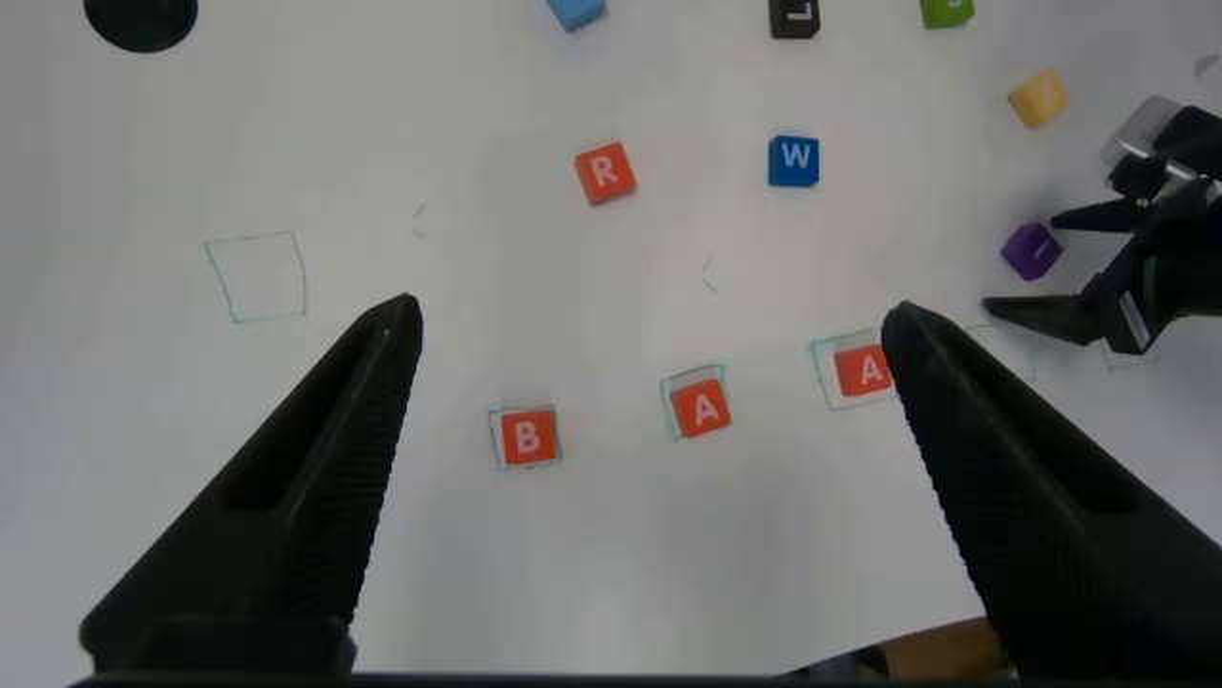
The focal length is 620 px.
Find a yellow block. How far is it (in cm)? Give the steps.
Location: (1037, 96)
Opposite edges: (1028, 78), (1051, 120)
Size in the image = √((1051 − 1028)² + (120 − 78)²) = 48 px
Physical size ≈ 3.5 cm
Depth = focal length × physical size / size in the image = 620 × 3.5 / 48 = 45.2 cm
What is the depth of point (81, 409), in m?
0.34
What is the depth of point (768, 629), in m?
0.40
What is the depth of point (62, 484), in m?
0.34
